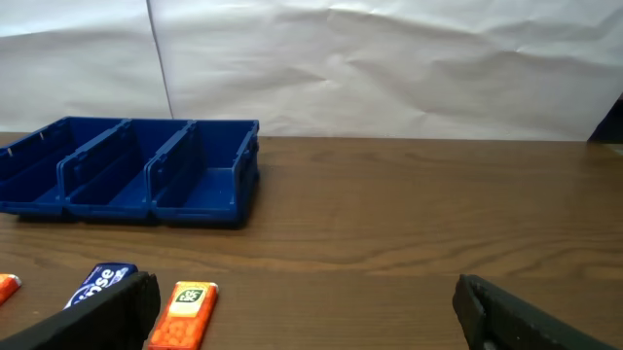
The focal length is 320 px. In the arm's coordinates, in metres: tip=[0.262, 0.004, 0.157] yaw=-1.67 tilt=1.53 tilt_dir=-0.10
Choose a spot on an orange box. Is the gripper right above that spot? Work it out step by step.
Orange box: at (180, 329)
Where the gripper would land: below the picture
Offset right in the picture ~ -0.105 m
Offset up in the picture ~ 0.083 m
Picture right, in the arm's axes = (cos(yaw), sin(yaw)) = (cos(-1.67), sin(-1.67)) = (-0.099, -0.995)
Picture up, in the arm's axes = (-sin(yaw), cos(yaw)) = (0.995, -0.099)
Move = offset right * picture right + offset up * picture up = -0.105 * (-0.099, -0.995) + 0.083 * (0.995, -0.099) = (0.093, 0.096) m
New position = tip + move = (0.262, 0.004) + (0.093, 0.096) = (0.355, 0.100) m
Distance to move = sqrt(0.093**2 + 0.096**2) = 0.134 m
Lined up (within 0.02 m)? 0.134 >= 0.02, so no
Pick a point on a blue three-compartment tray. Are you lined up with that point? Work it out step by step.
Blue three-compartment tray: at (95, 168)
Where the gripper would land: below the picture
Offset right in the picture ~ -0.276 m
Offset up in the picture ~ 0.273 m
Picture right, in the arm's axes = (cos(yaw), sin(yaw)) = (cos(-1.67), sin(-1.67)) = (-0.099, -0.995)
Picture up, in the arm's axes = (-sin(yaw), cos(yaw)) = (0.995, -0.099)
Move = offset right * picture right + offset up * picture up = -0.276 * (-0.099, -0.995) + 0.273 * (0.995, -0.099) = (0.299, 0.248) m
New position = tip + move = (0.262, 0.004) + (0.299, 0.248) = (0.561, 0.252) m
Distance to move = sqrt(0.299**2 + 0.248**2) = 0.388 m
Lined up (within 0.02 m)? 0.388 >= 0.02, so no
